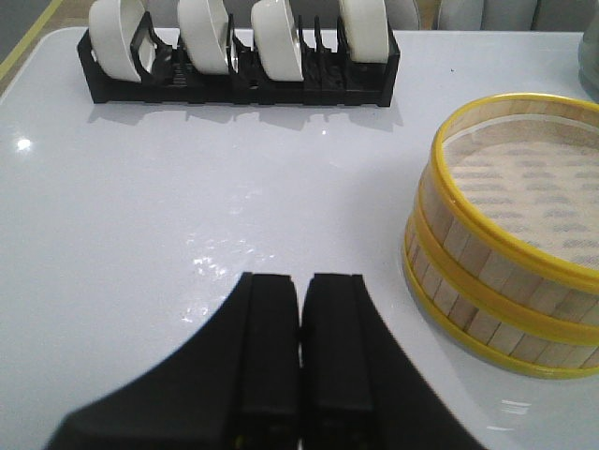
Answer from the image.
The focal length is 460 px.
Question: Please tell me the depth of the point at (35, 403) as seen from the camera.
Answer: 34.3 cm

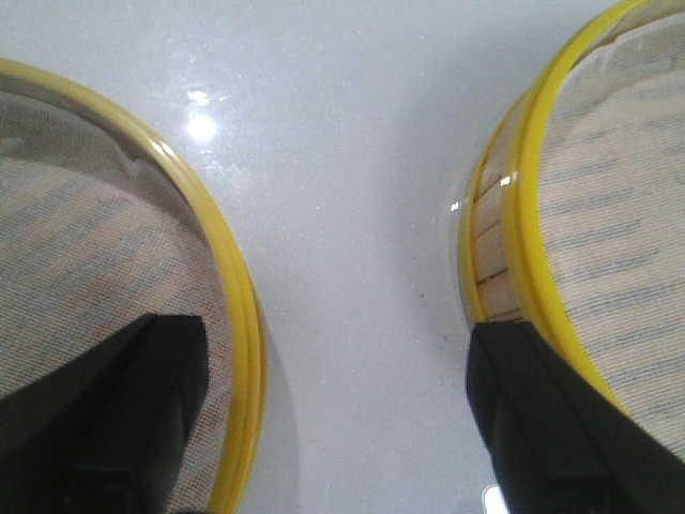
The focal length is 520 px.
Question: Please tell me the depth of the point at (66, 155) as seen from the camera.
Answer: 19.9 cm

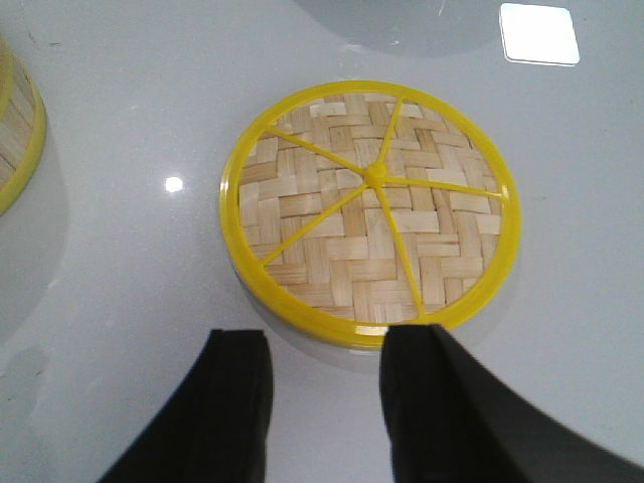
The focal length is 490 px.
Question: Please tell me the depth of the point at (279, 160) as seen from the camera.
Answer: 36.9 cm

